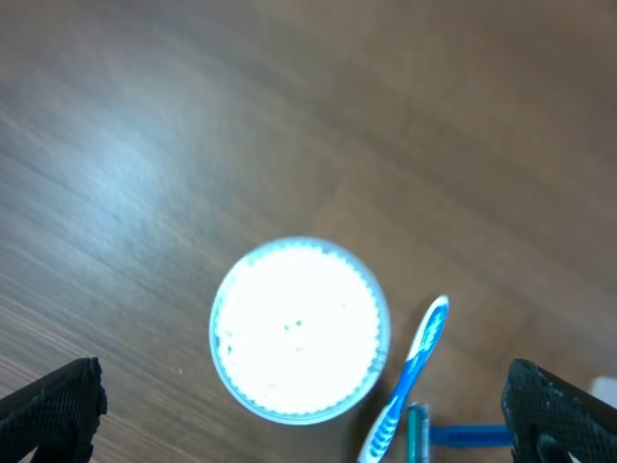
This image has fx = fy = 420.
pixel (8, 243) vs pixel (126, 39) farther: pixel (126, 39)
range to pixel (163, 202): 26.4 centimetres
farther object (pixel (234, 341) | pixel (486, 431)): pixel (486, 431)
depth of pixel (392, 64): 31.4 centimetres
spatial distance pixel (234, 341) to pixel (163, 202): 12.2 centimetres
